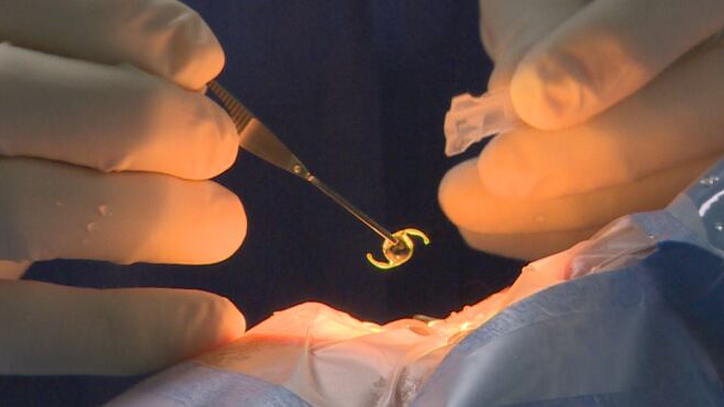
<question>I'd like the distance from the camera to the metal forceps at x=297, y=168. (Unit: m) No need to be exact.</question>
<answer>about 0.27 metres</answer>
